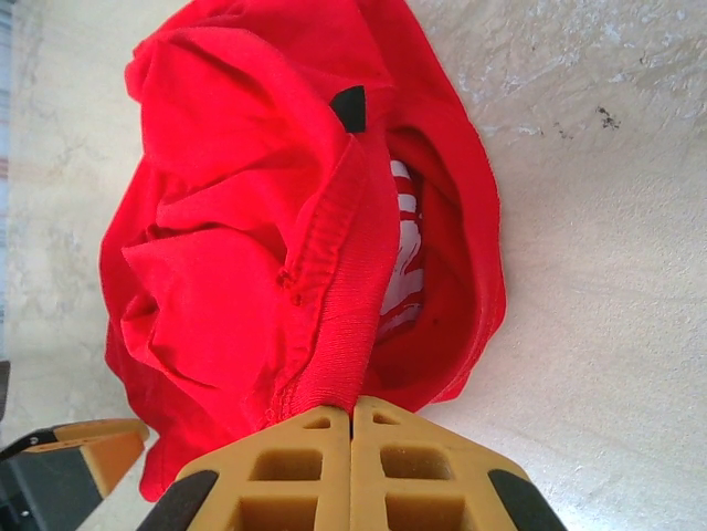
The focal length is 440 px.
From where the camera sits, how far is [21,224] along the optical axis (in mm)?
583

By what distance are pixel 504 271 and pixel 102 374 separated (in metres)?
0.41

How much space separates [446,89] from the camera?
0.688 ft

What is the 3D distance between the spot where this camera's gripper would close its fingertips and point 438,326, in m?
0.10

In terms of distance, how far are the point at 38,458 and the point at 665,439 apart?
12.61 inches

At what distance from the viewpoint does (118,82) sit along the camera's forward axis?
430 mm

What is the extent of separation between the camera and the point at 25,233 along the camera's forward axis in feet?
1.87

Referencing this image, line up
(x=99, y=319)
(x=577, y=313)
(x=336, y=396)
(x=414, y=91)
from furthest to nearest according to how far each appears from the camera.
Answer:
(x=99, y=319)
(x=414, y=91)
(x=577, y=313)
(x=336, y=396)

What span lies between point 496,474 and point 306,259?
2.52 inches

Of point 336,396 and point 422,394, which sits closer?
point 336,396

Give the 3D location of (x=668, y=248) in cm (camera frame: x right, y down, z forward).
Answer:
(12.2, -0.6, 16.5)

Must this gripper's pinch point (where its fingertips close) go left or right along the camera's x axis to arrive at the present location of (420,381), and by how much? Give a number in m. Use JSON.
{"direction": "right", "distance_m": 0.027}

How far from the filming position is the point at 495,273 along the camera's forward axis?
0.18 m

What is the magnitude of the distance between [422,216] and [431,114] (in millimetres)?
46

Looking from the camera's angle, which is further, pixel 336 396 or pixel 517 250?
pixel 517 250

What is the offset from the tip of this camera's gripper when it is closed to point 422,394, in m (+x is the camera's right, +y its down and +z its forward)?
(0.026, 0.016, 0.071)

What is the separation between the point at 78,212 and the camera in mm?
475

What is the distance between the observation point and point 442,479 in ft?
0.23

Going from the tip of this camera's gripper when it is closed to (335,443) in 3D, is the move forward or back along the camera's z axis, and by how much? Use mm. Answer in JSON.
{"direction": "back", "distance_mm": 22}

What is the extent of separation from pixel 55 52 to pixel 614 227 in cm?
63.7

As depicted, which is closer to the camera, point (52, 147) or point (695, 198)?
point (695, 198)

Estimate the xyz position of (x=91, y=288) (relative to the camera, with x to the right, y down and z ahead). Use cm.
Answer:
(-27.2, 2.6, 45.2)

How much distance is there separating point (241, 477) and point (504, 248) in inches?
6.64

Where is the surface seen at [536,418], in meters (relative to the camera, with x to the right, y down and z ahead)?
(0.082, 0.069, 0.191)

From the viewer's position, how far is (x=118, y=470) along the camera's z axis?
277 millimetres

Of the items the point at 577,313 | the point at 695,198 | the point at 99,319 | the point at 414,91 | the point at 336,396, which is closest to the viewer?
the point at 336,396

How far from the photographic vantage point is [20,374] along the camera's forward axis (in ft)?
1.87
